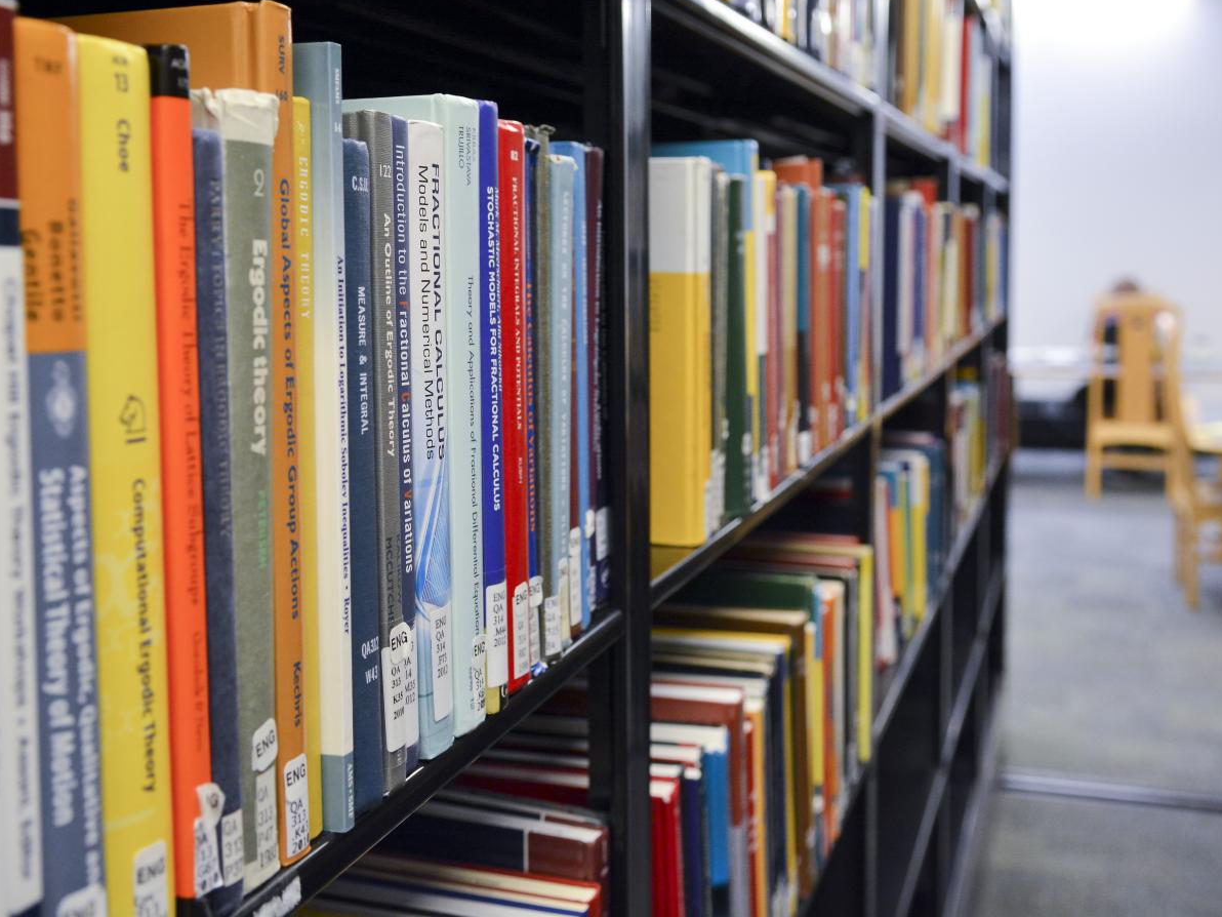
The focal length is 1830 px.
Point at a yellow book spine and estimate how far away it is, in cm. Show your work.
Location: (304, 436)
Opposite edges: (298, 97), (317, 836)
Size in the image = sqrt((317 - 298)^2 + (836 - 97)^2) = 739 px
Actual size ≈ 22.9 cm
Depth = focal length * actual size / size in the image = 1830 * 22.9 / 739 = 56.7 cm
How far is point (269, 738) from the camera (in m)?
0.563
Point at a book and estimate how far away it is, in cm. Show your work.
Location: (246, 464)
Opposite edges: (240, 88), (258, 882)
Size in the image = sqrt((258 - 240)^2 + (882 - 88)^2) = 794 px
Actual size ≈ 23.5 cm
Depth = focal length * actual size / size in the image = 1830 * 23.5 / 794 = 54.2 cm
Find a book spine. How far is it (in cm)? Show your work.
Location: (178, 464)
Opposite edges: (166, 45), (197, 894)
Size in the image = sqrt((197 - 166)^2 + (894 - 45)^2) = 850 px
Actual size ≈ 23.9 cm
Depth = focal length * actual size / size in the image = 1830 * 23.9 / 850 = 51.5 cm
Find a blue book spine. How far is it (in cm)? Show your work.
Location: (360, 480)
Opposite edges: (351, 140), (365, 808)
Size in the image = sqrt((365 - 351)^2 + (808 - 140)^2) = 668 px
Actual size ≈ 22.2 cm
Depth = focal length * actual size / size in the image = 1830 * 22.2 / 668 = 60.8 cm
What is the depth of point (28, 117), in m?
0.470
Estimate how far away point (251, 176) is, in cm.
53.8
